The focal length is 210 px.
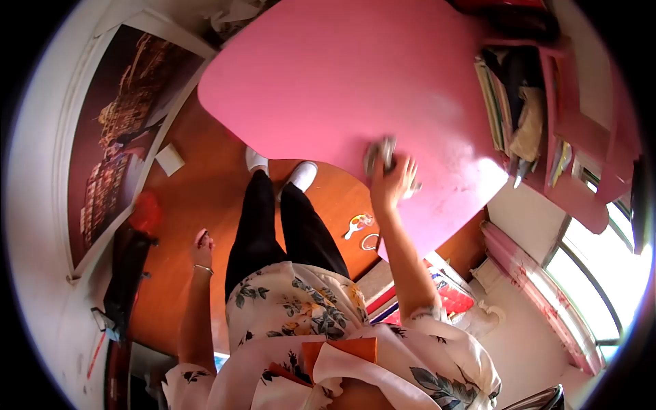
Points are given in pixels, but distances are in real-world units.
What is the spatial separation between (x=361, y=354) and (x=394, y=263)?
229mm

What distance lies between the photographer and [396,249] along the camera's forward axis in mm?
384

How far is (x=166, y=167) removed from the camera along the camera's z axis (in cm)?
77.8

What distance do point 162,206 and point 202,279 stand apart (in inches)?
32.40

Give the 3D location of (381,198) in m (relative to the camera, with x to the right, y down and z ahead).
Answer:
(0.106, -0.019, 0.399)

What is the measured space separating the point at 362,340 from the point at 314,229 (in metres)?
0.56

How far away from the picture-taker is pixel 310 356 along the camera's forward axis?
0.617 feet

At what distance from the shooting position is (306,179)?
1067 mm

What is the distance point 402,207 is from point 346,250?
1.03 metres

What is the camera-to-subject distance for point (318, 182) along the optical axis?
3.742ft

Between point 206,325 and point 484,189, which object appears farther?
point 484,189

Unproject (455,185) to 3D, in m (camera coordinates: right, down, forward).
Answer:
(0.356, -0.061, 0.503)

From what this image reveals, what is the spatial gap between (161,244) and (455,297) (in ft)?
8.04

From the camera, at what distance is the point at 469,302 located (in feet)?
6.70

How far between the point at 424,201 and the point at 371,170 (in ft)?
0.66

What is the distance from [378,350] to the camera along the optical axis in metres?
0.18

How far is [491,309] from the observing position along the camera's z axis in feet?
6.57

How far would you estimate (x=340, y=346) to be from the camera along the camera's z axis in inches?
7.52

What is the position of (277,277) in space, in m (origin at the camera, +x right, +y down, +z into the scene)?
(-0.099, 0.140, 0.402)
